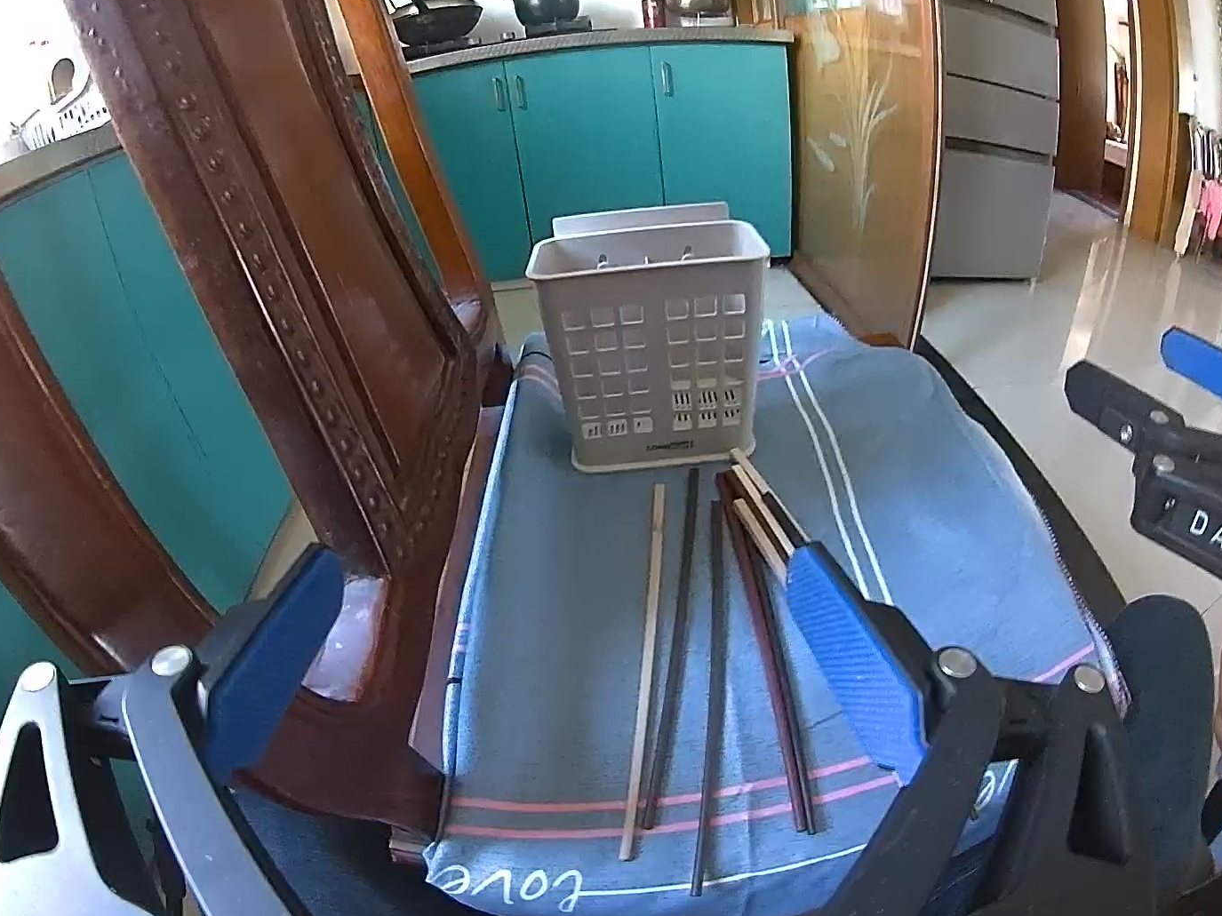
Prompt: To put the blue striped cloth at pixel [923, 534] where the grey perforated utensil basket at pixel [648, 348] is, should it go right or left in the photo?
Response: left

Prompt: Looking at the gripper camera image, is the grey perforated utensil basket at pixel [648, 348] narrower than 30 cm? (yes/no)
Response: yes

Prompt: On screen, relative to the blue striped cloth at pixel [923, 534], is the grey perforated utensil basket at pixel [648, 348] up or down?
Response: up

